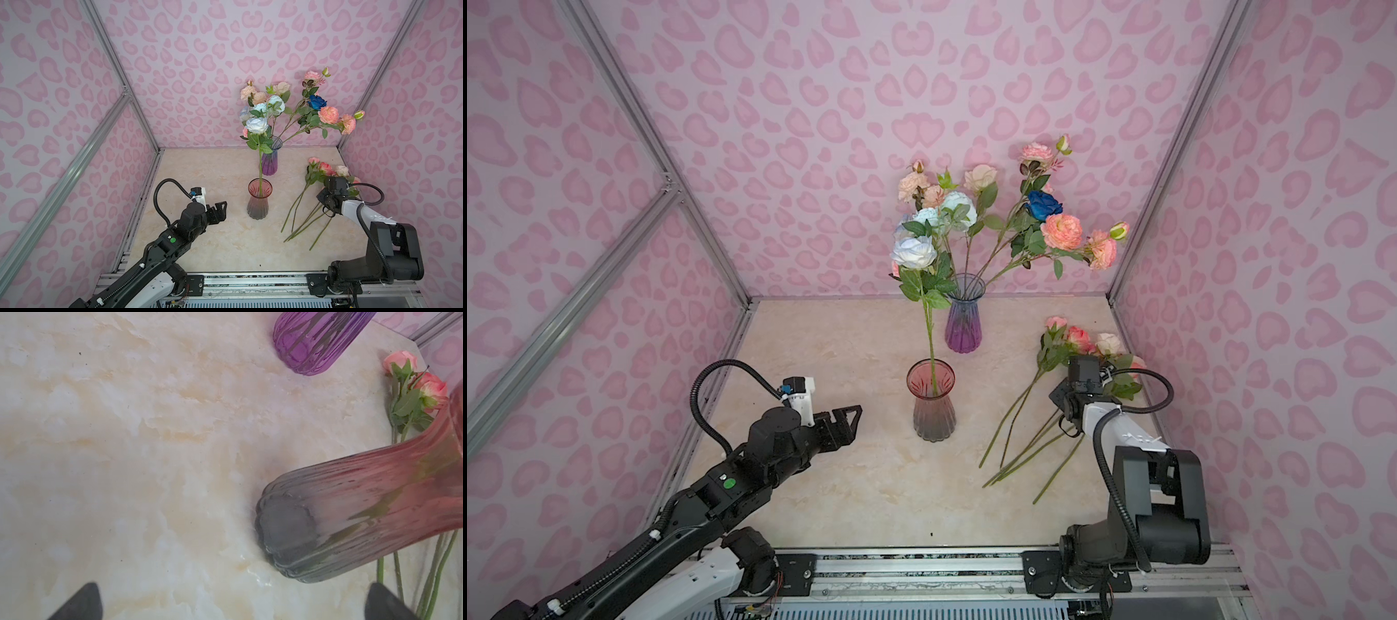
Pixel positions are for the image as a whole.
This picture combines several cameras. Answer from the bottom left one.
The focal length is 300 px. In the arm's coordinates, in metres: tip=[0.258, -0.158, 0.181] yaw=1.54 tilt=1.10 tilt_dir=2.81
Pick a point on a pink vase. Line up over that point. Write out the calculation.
Pink vase: pixel (417, 495)
Where the gripper would land: (109, 618)
Error right in the image ≈ 0.148 m
Error up in the image ≈ 0.062 m
Image right, in the arm's axes = (cos(yaw), sin(yaw)) = (cos(1.54), sin(1.54)) = (0.031, 1.000)
Image up, in the arm's axes = (-sin(yaw), cos(yaw)) = (-1.000, 0.031)
Move = error right · image right + error up · image up = 0.148 · (0.031, 1.000) + 0.062 · (-1.000, 0.031) = (-0.057, 0.150) m
Goal = tip + move = (0.258, -0.158) + (-0.057, 0.150) = (0.201, -0.008) m
Length of the move = √((-0.057)² + 0.150²) = 0.160 m
Lined up before moving (within 0.02 m)? 0.160 ≥ 0.02, so no
